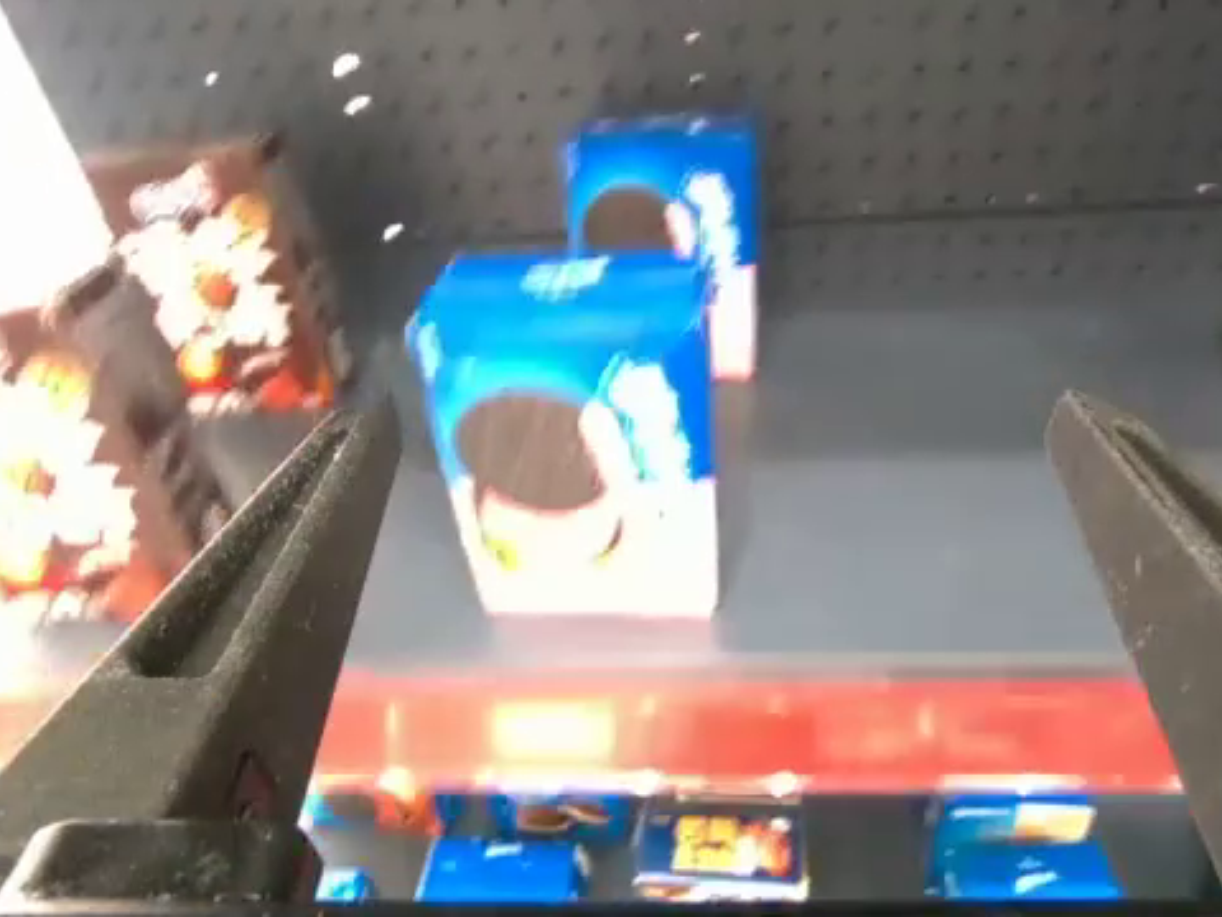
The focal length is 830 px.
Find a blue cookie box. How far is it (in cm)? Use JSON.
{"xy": [482, 869], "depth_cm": 58.6}
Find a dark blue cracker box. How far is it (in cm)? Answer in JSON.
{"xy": [655, 169], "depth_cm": 43.2}
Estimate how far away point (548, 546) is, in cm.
32.5
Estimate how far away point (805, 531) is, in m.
0.37
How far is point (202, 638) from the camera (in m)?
0.08
